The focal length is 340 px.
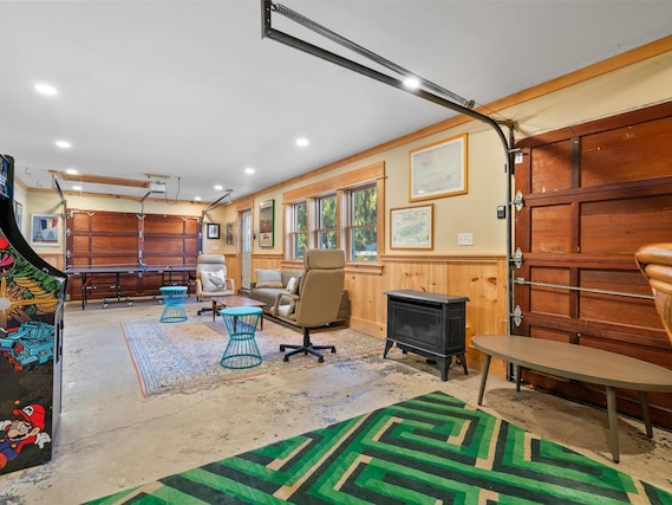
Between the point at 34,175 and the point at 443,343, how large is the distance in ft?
25.0

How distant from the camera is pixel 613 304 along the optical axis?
2.53 meters

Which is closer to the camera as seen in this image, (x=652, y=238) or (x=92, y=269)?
(x=652, y=238)

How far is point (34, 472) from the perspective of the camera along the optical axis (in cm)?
170

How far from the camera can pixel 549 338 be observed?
2.90 metres

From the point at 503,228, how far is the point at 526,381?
1357 millimetres

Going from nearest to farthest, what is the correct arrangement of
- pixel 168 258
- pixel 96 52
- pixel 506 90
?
1. pixel 96 52
2. pixel 506 90
3. pixel 168 258

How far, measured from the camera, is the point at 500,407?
255 cm

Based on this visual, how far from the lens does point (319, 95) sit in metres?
3.07

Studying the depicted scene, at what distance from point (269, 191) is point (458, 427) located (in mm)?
6188

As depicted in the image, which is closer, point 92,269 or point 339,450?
point 339,450

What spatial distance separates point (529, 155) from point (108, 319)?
257 inches

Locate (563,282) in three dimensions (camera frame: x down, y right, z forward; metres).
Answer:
(0.24, 1.84, 2.80)

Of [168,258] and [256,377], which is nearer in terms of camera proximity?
[256,377]

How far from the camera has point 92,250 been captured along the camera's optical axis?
26.6 ft

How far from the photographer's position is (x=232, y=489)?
5.29 feet

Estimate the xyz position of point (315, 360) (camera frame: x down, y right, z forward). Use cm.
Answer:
(114, -22, 359)

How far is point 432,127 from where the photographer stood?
3.82m

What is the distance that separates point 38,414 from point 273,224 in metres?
5.70

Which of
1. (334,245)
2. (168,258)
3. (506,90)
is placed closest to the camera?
(506,90)

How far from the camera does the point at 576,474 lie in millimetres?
1789

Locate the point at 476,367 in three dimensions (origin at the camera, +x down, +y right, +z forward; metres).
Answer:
(1.14, 1.39, 3.42)

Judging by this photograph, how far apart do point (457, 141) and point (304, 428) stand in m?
3.07
